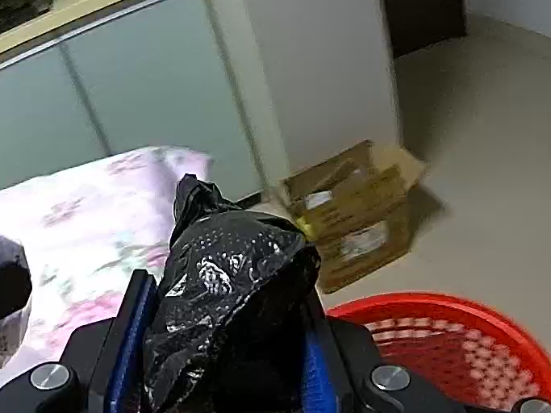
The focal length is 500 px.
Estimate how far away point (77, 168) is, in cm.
57.3
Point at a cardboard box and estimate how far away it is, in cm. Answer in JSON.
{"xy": [352, 200], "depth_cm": 107.0}
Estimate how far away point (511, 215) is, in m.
1.172
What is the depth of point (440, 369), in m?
0.312
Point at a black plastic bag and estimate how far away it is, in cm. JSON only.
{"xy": [227, 335], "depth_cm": 9.1}
